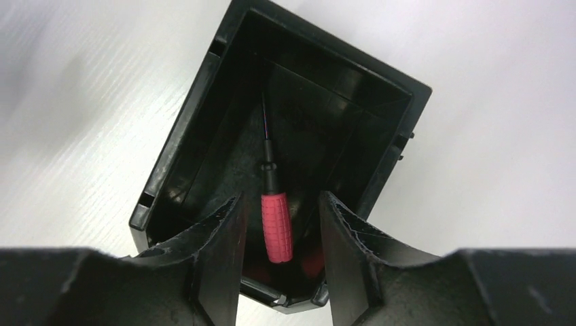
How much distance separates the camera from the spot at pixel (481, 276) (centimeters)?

3.3 cm

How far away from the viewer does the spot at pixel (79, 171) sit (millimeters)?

226 mm

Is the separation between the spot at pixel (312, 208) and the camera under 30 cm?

yes

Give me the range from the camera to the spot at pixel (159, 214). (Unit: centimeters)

17.9 cm

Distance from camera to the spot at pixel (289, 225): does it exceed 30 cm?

no

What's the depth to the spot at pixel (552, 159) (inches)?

10.2 in

